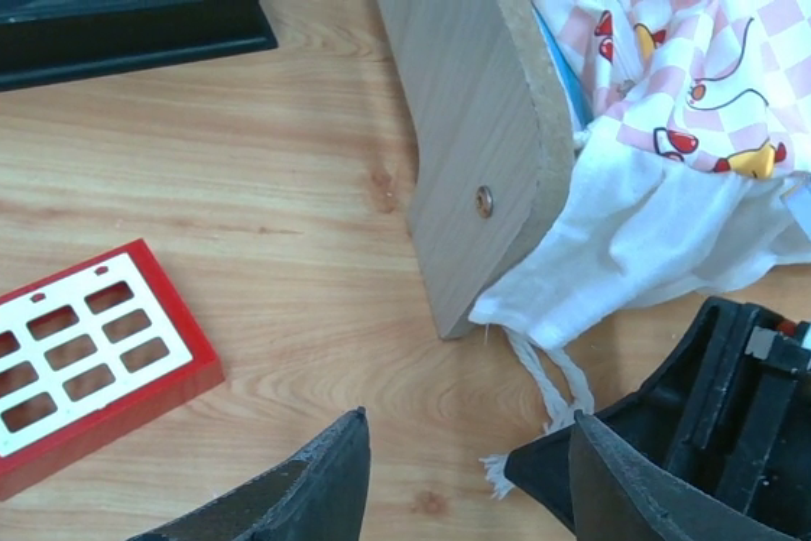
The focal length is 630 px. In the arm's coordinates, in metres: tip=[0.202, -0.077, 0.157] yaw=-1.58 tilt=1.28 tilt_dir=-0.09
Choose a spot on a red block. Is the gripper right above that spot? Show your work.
Red block: at (65, 362)
Where the gripper would land: (380, 509)
Offset right in the image ≈ -0.128 m
Offset up in the image ≈ 0.044 m
Image right, in the arm's axes = (cos(yaw), sin(yaw)) = (cos(-1.58), sin(-1.58)) = (-0.009, -1.000)
Image up, in the arm's axes = (-sin(yaw), cos(yaw)) = (1.000, -0.009)
Move = offset right × image right + offset up × image up = -0.128 × (-0.009, -1.000) + 0.044 × (1.000, -0.009) = (0.045, 0.128) m
Goal = tip + move = (0.202, -0.077) + (0.045, 0.128) = (0.247, 0.051) m
Distance to move = √(0.045² + 0.128²) = 0.136 m
Lined up (within 0.02 m)? 0.136 ≥ 0.02, so no
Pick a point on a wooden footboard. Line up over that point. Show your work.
Wooden footboard: at (479, 78)
Where the gripper would land: (380, 509)
Offset right in the image ≈ 0.010 m
Offset up in the image ≈ 0.138 m
Image right, in the arm's axes = (cos(yaw), sin(yaw)) = (cos(-1.58), sin(-1.58)) = (-0.009, -1.000)
Image up, in the arm's axes = (-sin(yaw), cos(yaw)) = (1.000, -0.009)
Move = offset right × image right + offset up × image up = 0.010 × (-0.009, -1.000) + 0.138 × (1.000, -0.009) = (0.138, -0.011) m
Goal = tip + move = (0.202, -0.077) + (0.138, -0.011) = (0.340, -0.088) m
Distance to move = √(0.138² + (-0.011)²) = 0.138 m
Already lined up (within 0.02 m)? 0.138 ≥ 0.02, so no
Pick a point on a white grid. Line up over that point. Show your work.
White grid: at (6, 318)
Where the gripper would land: (380, 509)
Offset right in the image ≈ -0.152 m
Offset up in the image ≈ 0.059 m
Image right, in the arm's axes = (cos(yaw), sin(yaw)) = (cos(-1.58), sin(-1.58)) = (-0.009, -1.000)
Image up, in the arm's axes = (-sin(yaw), cos(yaw)) = (1.000, -0.009)
Move = offset right × image right + offset up × image up = -0.152 × (-0.009, -1.000) + 0.059 × (1.000, -0.009) = (0.060, 0.151) m
Goal = tip + move = (0.202, -0.077) + (0.060, 0.151) = (0.262, 0.074) m
Distance to move = √(0.060² + 0.151²) = 0.162 m
Already lined up (within 0.02 m)? 0.162 ≥ 0.02, so no
